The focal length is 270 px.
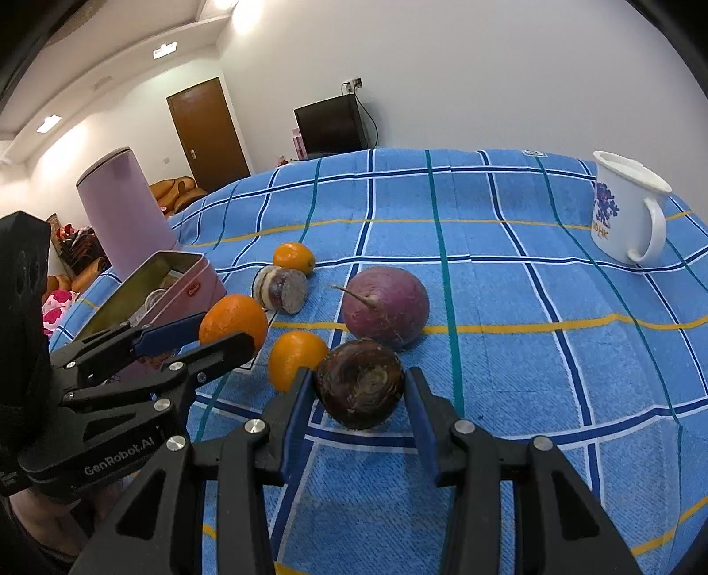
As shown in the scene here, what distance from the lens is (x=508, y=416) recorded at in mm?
117

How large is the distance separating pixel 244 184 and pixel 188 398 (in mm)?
399

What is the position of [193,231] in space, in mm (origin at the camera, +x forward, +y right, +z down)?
(415, -295, -132)

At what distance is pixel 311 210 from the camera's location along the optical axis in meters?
0.34

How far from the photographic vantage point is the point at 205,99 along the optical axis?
2742mm

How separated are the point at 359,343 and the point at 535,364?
10.7cm

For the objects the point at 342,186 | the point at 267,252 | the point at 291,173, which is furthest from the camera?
the point at 291,173

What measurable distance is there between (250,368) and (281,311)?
0.167 ft

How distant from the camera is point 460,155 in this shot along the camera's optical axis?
0.959 feet

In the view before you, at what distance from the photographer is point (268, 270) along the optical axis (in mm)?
205

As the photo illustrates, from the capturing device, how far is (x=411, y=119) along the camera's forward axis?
4.159ft

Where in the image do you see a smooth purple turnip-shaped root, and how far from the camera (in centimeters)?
(384,308), 14.1 centimeters

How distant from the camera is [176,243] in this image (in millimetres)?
405

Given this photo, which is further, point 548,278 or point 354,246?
point 354,246

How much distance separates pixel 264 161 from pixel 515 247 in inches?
149.01

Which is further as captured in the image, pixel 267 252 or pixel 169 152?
pixel 169 152

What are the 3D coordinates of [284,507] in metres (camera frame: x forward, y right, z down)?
(0.103, -0.036, 0.101)

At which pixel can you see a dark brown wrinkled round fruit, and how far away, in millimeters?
(360, 383), 110 millimeters

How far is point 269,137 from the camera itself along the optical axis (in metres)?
2.68
